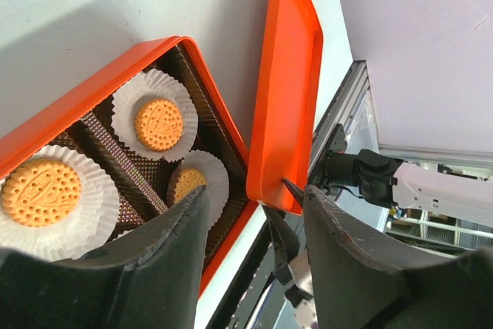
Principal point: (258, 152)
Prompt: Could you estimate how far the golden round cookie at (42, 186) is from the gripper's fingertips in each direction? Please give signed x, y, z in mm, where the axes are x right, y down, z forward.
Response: -150, 6, 71

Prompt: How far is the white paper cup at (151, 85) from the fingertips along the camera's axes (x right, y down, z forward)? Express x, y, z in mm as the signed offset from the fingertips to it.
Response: -95, -79, 137

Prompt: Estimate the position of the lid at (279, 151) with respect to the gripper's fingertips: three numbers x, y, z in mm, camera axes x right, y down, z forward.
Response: 29, -20, 270

